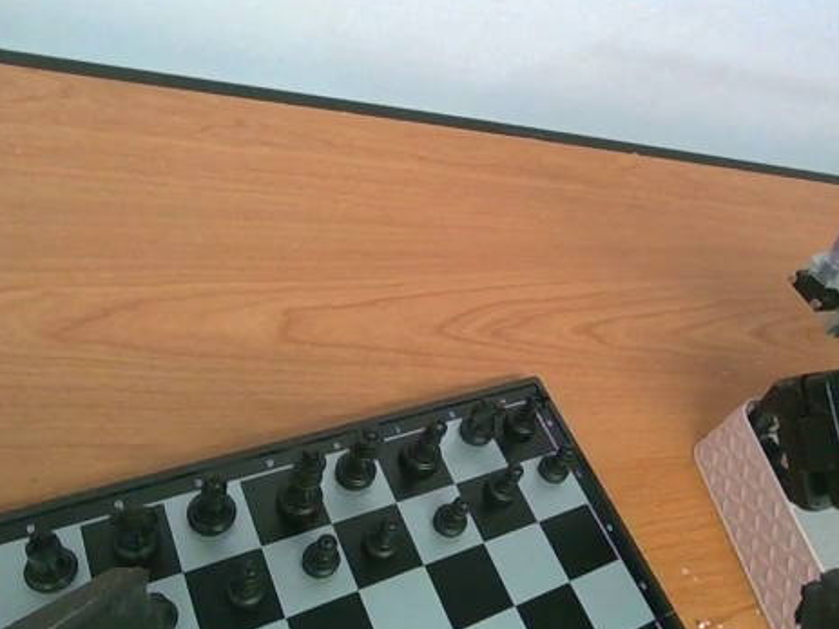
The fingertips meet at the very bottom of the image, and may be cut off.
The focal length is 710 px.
(1) What direction, left or right, puts the gripper in line with the pawn at (321,555)?
A: right
B: left
Solution: B
(2) Need depth of the pawn at (321,555) from the camera.
A: 6.9 cm
B: 28.7 cm
C: 14.1 cm
Solution: B
